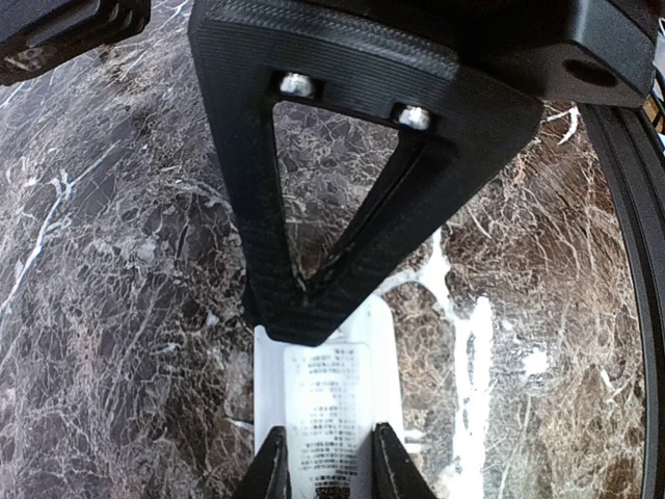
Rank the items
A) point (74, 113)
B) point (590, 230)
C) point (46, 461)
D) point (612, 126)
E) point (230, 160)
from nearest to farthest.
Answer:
point (230, 160)
point (46, 461)
point (590, 230)
point (612, 126)
point (74, 113)

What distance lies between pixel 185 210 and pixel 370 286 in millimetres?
121

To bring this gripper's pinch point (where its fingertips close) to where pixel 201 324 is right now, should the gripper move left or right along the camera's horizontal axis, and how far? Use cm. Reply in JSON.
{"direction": "left", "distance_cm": 5.3}

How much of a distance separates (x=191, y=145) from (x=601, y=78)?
198 mm

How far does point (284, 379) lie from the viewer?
90 millimetres

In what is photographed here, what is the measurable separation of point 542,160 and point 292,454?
0.19 m

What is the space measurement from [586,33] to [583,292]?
0.478 ft

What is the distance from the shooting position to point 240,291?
0.14 m

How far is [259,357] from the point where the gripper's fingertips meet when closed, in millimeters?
38

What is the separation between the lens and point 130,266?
15.4 cm

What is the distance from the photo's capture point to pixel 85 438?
0.11m

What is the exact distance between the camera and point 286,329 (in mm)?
88

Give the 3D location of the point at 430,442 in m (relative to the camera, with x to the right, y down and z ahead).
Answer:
(0.039, 0.069, 0.112)

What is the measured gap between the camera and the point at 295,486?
0.06 meters

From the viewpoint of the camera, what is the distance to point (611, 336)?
123mm

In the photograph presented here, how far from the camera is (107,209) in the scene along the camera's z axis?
173 mm

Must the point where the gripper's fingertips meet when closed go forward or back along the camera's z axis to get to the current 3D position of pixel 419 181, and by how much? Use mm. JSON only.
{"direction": "back", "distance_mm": 22}

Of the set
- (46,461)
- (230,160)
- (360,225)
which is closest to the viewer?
(230,160)

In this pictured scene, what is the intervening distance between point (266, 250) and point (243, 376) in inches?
2.90

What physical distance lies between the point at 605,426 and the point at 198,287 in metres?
0.19

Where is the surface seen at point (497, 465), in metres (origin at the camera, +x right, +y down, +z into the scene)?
(0.064, 0.079, 0.105)

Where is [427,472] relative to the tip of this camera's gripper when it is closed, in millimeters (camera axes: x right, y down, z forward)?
(35, 25, 14)

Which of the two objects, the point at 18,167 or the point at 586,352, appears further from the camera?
the point at 18,167

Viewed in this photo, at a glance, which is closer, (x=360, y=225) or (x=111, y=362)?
(x=360, y=225)

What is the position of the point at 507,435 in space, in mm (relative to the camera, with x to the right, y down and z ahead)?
(69, 69, 110)

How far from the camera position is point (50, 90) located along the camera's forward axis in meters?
0.26

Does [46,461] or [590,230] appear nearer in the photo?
[46,461]
